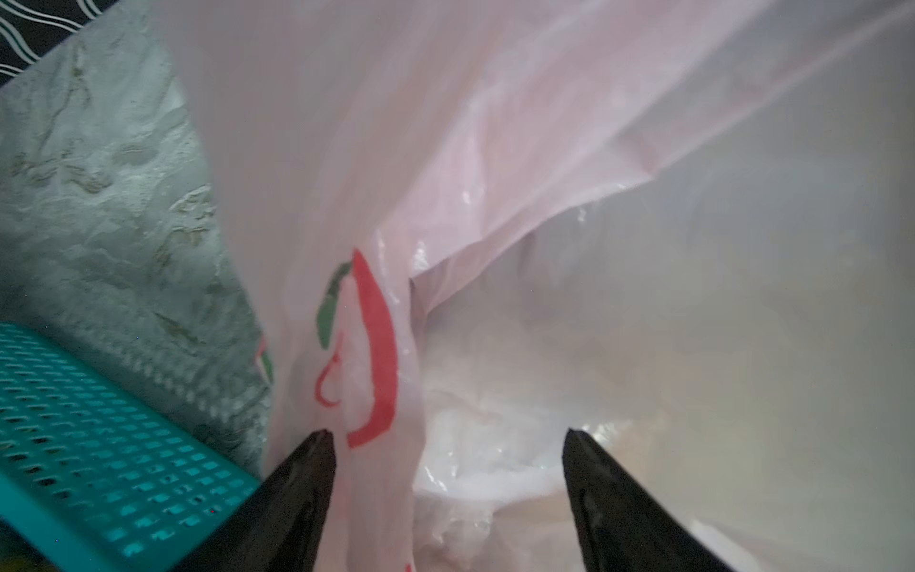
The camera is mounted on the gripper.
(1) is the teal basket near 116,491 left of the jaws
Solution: yes
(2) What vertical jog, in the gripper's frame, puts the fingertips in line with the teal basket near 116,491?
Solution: down: 0.063 m
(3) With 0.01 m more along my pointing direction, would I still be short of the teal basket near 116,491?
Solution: yes
